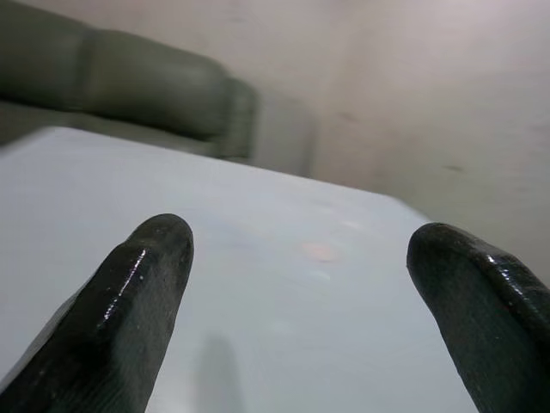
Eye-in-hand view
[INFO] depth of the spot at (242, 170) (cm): 66.7
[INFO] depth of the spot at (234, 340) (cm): 22.6
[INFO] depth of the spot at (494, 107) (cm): 87.1
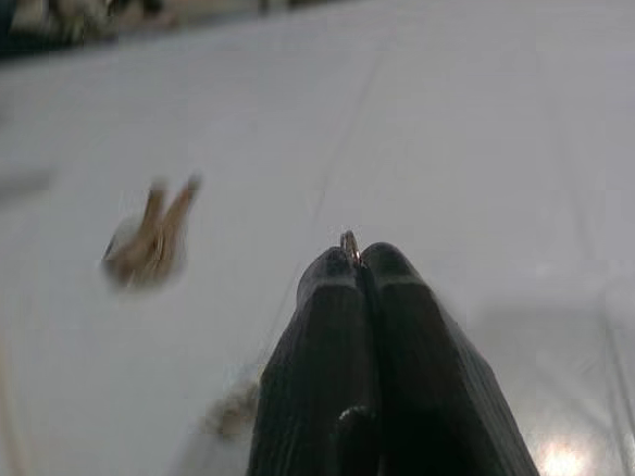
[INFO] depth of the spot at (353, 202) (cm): 18.4
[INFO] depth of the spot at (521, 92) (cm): 25.7
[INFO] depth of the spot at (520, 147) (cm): 21.6
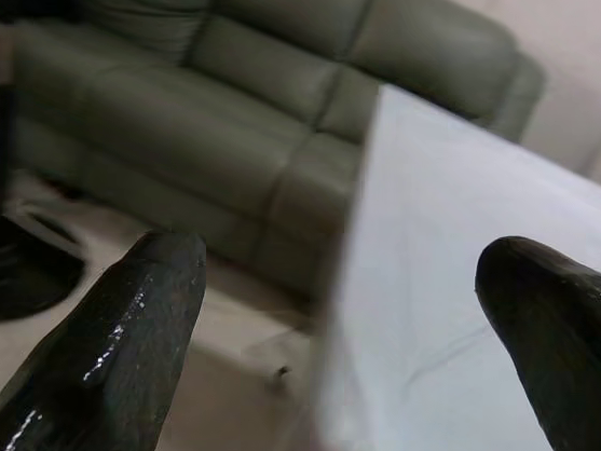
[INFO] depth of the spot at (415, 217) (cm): 33.0
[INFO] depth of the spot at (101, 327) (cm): 6.2
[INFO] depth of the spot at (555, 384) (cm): 7.4
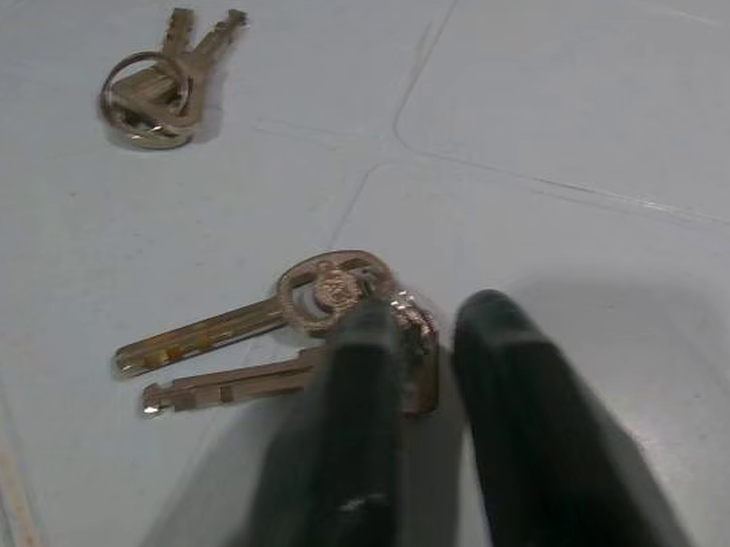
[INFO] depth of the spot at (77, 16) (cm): 17.8
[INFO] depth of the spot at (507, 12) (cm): 19.4
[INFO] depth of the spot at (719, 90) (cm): 17.5
